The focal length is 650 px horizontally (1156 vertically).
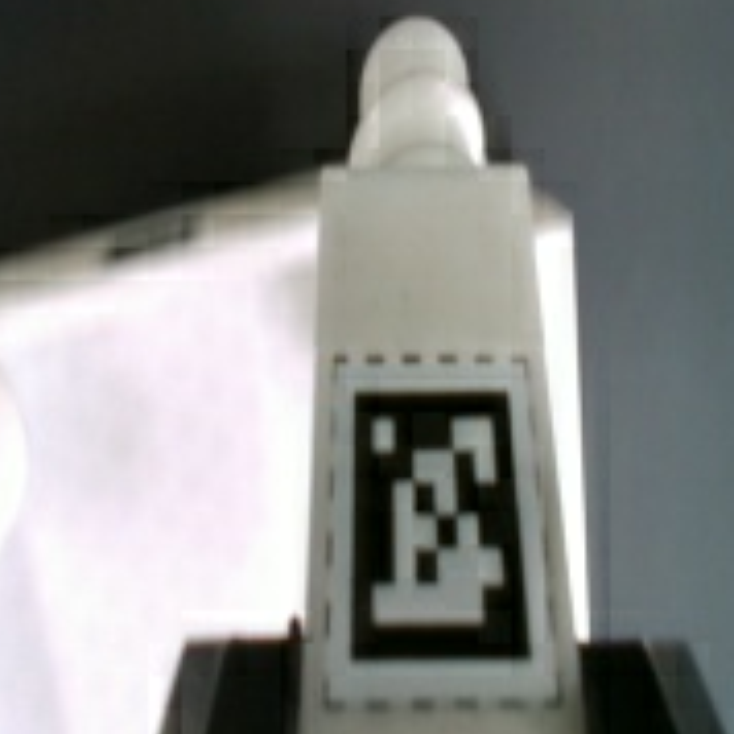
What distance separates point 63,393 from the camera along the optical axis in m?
0.179

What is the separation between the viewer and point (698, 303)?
20.0 cm

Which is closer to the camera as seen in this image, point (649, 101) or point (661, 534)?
point (649, 101)

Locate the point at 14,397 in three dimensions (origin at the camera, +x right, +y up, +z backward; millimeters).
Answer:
(-93, -5, -176)

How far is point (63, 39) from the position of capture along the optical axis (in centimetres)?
16.6

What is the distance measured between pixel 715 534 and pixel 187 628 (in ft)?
0.560

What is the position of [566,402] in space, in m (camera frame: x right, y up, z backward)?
(0.053, -0.005, -0.171)

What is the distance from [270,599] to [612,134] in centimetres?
12.8

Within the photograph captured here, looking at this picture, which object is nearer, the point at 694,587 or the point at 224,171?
the point at 224,171

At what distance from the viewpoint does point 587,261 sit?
0.634ft

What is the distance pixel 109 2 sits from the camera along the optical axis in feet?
0.544

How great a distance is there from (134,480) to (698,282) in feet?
0.564

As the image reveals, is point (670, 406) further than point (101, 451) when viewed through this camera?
Yes

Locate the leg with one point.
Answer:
(439,381)

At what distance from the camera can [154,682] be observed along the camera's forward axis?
0.198 meters

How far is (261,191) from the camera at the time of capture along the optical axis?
174 mm

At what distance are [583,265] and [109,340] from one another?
0.136 m

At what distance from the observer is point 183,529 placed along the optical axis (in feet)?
0.628
